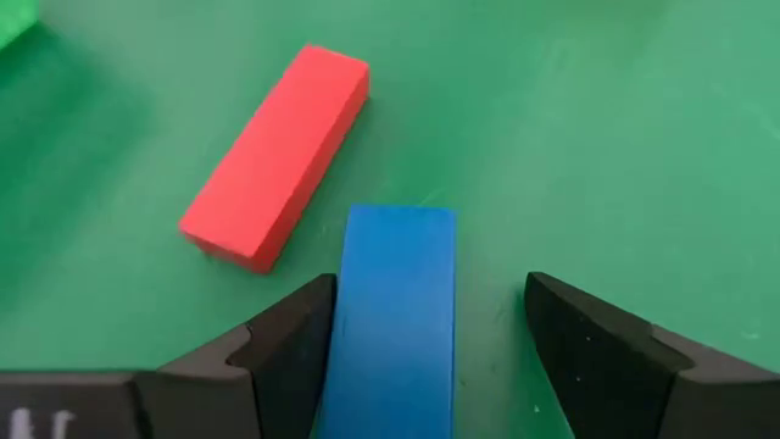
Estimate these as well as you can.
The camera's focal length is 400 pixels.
### In the wrist camera's frame, what's the left/right, up/down and forward/back translation from the blue bar at (x=393, y=323) to the red bar at (x=279, y=155)? Round it.
Left: 3cm / up: 4cm / forward: 2cm.

### Considering the gripper fingers open to 6cm, is the red bar at (x=279, y=155) too wide to fit between them? Write 1 for yes and 0 for no.
0

